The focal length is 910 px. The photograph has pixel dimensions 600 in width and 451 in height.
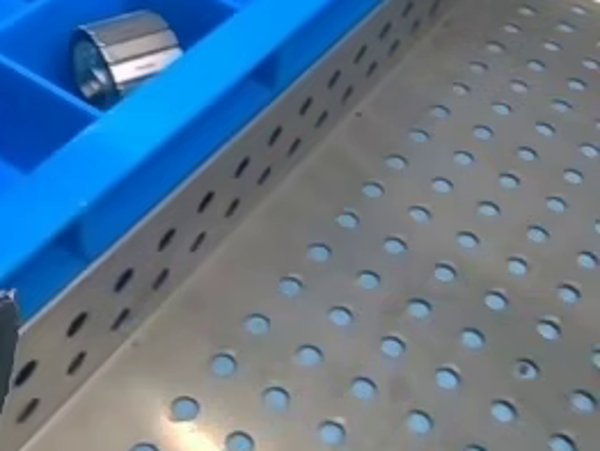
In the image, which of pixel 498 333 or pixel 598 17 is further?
pixel 598 17

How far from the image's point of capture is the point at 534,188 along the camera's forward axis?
0.292 m

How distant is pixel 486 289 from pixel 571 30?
0.458 ft

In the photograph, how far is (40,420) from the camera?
20.4cm

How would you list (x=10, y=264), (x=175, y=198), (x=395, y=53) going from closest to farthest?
(x=10, y=264)
(x=175, y=198)
(x=395, y=53)

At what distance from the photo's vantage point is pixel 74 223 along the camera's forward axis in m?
0.179

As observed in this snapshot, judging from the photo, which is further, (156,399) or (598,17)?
(598,17)

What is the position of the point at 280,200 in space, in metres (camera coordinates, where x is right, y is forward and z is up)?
(-0.006, 0.268, 0.008)

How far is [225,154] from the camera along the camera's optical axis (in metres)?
0.219

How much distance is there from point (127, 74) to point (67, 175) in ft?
0.200

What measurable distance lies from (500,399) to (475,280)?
0.038 metres

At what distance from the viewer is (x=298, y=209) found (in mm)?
268

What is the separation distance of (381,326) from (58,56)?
11.7 cm

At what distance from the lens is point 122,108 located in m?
0.196

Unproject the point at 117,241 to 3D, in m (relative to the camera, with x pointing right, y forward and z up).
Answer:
(-0.040, 0.195, -0.003)

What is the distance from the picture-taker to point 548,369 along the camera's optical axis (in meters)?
0.247

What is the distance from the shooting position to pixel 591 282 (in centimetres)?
27.1

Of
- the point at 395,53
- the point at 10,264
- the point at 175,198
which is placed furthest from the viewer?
the point at 395,53

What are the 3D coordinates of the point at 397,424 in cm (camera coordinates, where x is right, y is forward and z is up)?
(2.3, 22.7, -4.9)

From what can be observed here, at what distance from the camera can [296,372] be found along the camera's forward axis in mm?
231

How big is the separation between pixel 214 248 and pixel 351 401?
0.056 m

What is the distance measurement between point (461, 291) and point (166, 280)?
0.085m
